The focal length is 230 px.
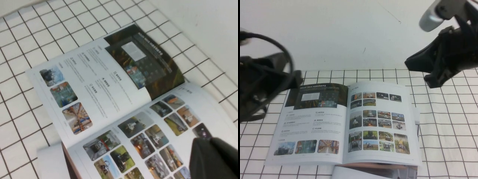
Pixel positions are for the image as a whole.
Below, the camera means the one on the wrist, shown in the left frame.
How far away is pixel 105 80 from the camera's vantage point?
495mm

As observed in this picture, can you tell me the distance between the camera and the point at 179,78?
513 mm

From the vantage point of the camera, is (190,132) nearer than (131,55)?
Yes

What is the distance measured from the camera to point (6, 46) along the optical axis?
1.779 feet

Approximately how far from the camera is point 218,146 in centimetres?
10.3

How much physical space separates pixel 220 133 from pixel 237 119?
7.3 cm

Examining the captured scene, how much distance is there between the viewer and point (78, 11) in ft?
2.006

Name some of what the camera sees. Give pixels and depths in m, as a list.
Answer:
- page (100, 82): 0.492 m

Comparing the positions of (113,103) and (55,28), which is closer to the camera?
(113,103)

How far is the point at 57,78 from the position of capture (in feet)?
1.632

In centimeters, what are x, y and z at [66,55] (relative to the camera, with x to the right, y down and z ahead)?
(-12.3, -7.9, 53.2)

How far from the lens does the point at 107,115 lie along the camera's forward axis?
1.488 ft

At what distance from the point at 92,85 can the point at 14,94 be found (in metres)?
0.165

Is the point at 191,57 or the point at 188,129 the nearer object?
the point at 188,129

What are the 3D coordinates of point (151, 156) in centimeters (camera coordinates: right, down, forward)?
(5.8, 11.7, 39.4)

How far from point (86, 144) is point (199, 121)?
0.217 meters

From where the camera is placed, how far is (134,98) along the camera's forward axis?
0.477m

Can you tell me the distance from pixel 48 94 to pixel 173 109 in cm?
25.7
